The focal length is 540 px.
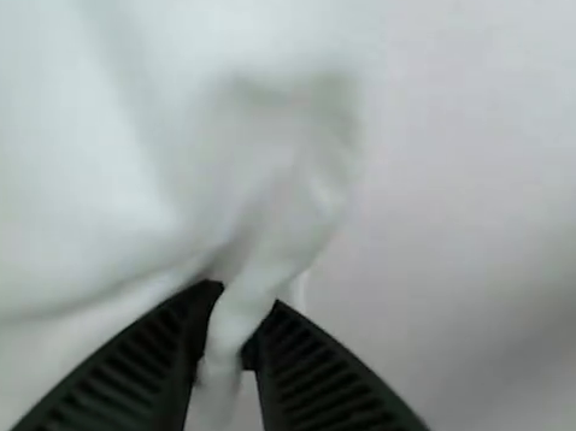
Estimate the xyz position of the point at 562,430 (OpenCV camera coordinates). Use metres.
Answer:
(0.083, 0.066, 0.171)

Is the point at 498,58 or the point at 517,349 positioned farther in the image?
the point at 517,349

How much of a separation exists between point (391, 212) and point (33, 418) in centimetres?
8.7

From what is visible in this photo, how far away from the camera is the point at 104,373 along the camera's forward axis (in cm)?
10.3

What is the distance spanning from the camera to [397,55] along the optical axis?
0.377 feet

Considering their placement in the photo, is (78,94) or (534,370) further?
(534,370)

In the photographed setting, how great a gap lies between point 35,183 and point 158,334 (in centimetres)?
4.4

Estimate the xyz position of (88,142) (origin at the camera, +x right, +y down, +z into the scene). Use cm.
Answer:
(-4.4, -1.6, 11.9)

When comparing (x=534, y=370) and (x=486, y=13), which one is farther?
(x=534, y=370)

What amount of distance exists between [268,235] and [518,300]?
6.8cm

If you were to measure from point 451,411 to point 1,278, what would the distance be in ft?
0.429

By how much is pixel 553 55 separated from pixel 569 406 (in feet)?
0.347

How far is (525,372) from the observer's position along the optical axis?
159mm

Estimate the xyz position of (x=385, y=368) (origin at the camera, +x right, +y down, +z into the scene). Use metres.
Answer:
(0.027, 0.044, 0.156)

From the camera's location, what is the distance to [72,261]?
0.422ft

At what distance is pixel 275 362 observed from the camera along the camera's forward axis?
11.3cm

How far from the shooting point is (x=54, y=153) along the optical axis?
118 mm

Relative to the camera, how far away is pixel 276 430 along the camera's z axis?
0.317ft

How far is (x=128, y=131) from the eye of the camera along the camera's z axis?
119mm

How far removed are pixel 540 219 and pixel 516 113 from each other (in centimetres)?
2.9

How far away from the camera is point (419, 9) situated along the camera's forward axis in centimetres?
11.1
